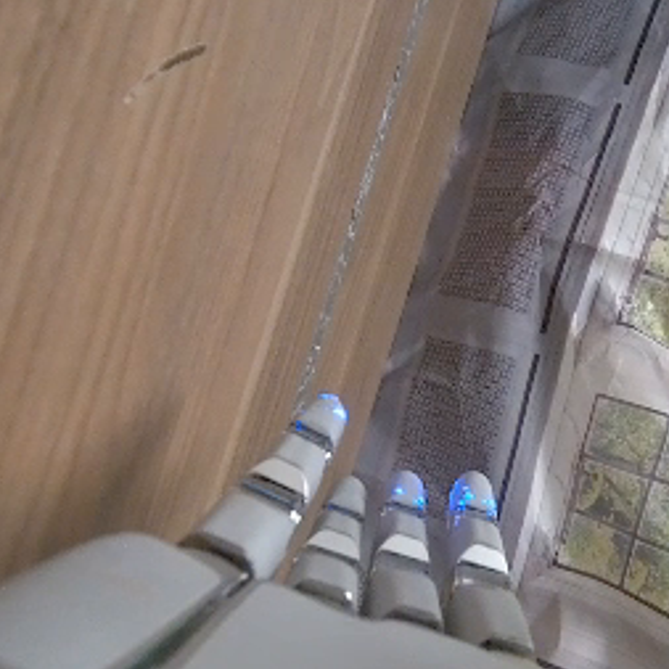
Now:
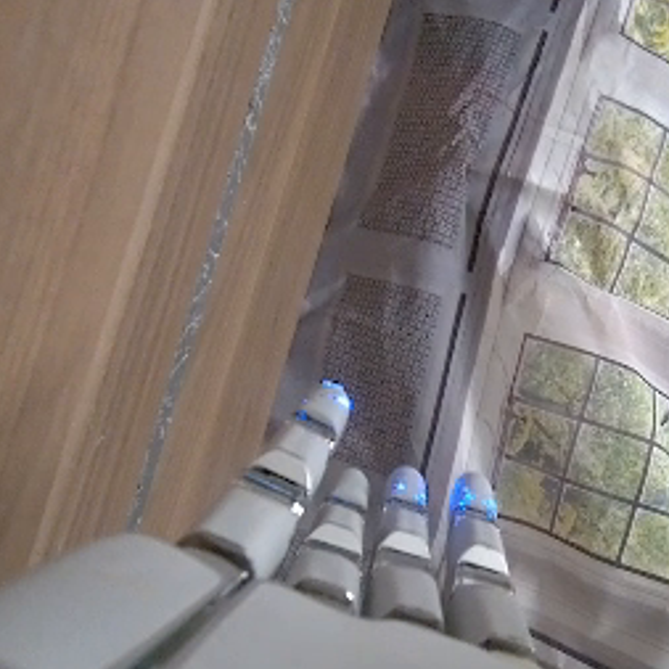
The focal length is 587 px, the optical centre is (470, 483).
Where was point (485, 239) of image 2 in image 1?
[558, 302]
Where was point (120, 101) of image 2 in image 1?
[255, 253]
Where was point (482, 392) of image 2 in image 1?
[553, 449]
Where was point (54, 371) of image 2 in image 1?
[193, 479]
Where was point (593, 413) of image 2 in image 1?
[665, 472]
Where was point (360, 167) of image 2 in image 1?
[440, 237]
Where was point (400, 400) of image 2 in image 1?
[475, 456]
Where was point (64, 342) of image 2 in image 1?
[202, 454]
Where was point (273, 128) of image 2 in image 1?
[368, 227]
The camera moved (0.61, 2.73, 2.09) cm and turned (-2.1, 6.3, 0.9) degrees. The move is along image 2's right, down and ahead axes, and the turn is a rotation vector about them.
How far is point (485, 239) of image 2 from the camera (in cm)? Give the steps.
Same point in image 1: (558, 302)
Lens distortion: small, but non-square pixels can throw off triangulation
Estimated depth ≈ 55.2 cm
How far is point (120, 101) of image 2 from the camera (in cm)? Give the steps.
Same point in image 1: (255, 253)
Lens distortion: small, but non-square pixels can throw off triangulation
Estimated depth ≈ 19.5 cm
